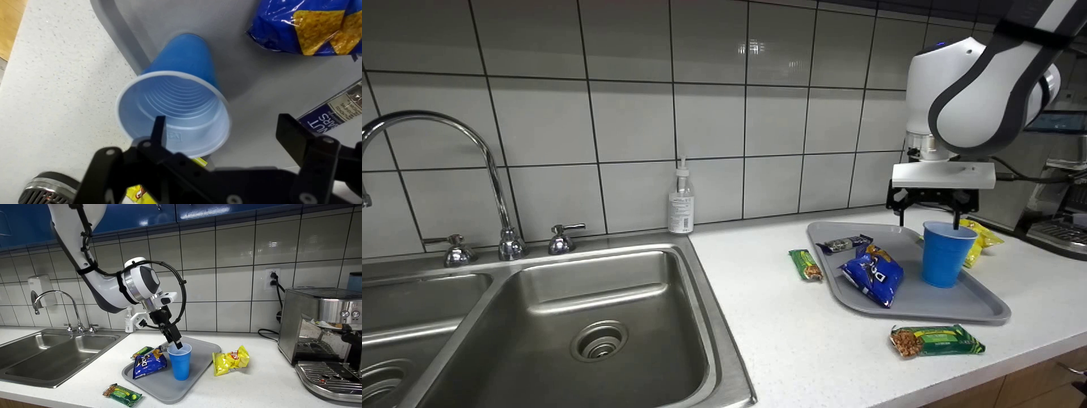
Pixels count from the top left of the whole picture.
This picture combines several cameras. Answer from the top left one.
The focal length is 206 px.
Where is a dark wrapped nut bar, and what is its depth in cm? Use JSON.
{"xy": [333, 113], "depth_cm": 25.8}
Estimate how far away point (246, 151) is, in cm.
34.7
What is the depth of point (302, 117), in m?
0.284
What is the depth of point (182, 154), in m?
0.097
